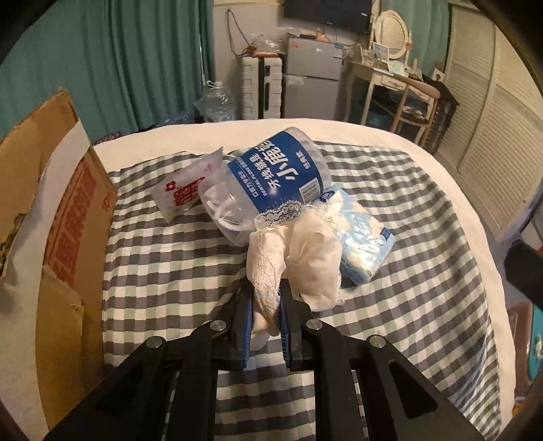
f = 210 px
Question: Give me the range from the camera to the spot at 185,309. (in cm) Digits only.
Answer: 13

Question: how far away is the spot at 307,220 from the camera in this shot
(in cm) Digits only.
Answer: 12

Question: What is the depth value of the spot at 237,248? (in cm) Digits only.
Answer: 17

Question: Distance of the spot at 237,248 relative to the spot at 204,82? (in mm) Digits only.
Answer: 1824

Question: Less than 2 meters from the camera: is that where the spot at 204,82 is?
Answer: yes

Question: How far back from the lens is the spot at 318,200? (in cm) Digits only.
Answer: 15

